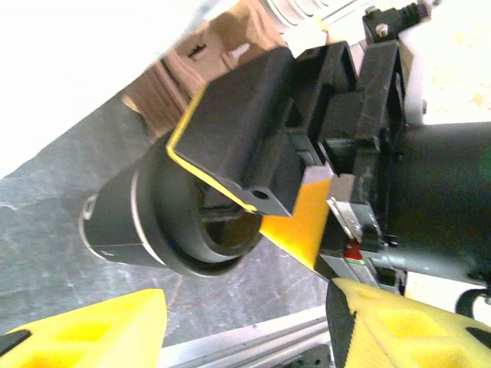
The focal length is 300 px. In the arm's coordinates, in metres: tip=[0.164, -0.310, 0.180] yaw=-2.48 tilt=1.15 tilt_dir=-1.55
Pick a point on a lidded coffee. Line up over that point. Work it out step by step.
Lidded coffee: pixel (153, 222)
Spot straight below the gripper: (36, 298)
Gap right in the image ≈ 0.000 m
Gap up in the image ≈ 0.032 m
Image right, in the arm's axes = (cos(yaw), sin(yaw)) = (cos(-2.48), sin(-2.48)) = (-0.789, -0.614)
Image up, in the arm's axes = (-sin(yaw), cos(yaw)) = (0.614, -0.789)
Move = gap right * image right + gap up * image up = 0.000 * (-0.789, -0.614) + 0.032 * (0.614, -0.789) = (0.020, -0.025) m
Goal = tip + move = (0.164, -0.310) + (0.020, -0.025) = (0.184, -0.335) m
Length of the move = sqrt(0.020^2 + (-0.025)^2) = 0.032 m
Lined up before moving (within 0.02 m)? 0.032 >= 0.02, so no
